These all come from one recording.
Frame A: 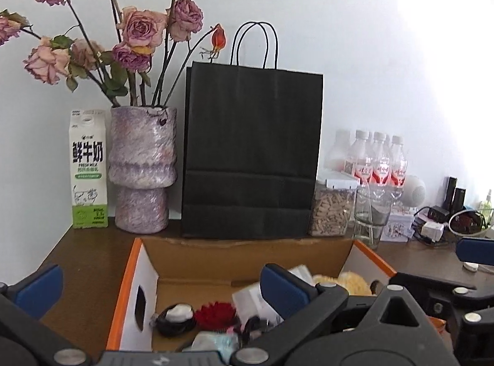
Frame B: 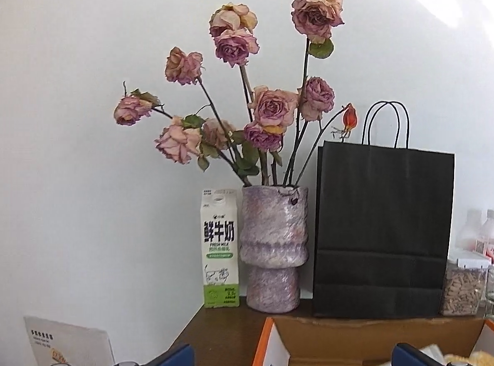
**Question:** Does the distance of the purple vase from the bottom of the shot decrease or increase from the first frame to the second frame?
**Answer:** decrease

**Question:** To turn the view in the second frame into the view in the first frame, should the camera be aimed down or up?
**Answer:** down

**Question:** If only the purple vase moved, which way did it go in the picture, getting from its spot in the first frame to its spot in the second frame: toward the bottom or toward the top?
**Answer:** toward the bottom

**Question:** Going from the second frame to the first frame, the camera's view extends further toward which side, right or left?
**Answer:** right

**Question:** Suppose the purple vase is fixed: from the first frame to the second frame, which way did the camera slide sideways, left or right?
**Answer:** left

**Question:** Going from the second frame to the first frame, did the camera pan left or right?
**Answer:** right

